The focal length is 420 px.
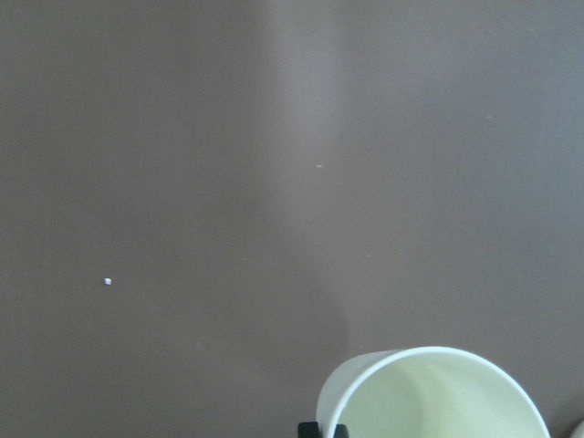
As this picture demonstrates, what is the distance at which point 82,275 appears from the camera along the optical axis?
0.242m

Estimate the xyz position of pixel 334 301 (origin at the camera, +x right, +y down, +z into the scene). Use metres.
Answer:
(0.025, 0.048, 0.256)

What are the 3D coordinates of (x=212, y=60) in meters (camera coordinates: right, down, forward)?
(-0.049, -0.098, 0.260)

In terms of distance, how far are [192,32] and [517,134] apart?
0.218m

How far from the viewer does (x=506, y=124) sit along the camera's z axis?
0.911ft

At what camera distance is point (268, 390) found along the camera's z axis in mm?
248

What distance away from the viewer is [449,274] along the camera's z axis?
26.5 centimetres

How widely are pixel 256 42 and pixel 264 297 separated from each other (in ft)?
0.514

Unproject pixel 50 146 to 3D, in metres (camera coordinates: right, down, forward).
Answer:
(-0.140, -0.043, 0.245)

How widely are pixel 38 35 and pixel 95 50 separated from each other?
34mm

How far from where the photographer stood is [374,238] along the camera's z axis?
26.2 cm

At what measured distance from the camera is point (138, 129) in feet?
0.825

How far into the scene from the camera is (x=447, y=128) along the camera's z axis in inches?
10.75

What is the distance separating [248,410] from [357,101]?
19.7cm

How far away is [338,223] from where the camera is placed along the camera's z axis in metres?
0.260

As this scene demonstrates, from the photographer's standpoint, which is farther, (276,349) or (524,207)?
(524,207)

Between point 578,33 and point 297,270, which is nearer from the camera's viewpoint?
point 297,270

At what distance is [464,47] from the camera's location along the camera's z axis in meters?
0.279

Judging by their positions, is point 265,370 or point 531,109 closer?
point 265,370

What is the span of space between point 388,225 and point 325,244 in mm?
41

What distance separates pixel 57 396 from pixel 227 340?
0.320ft
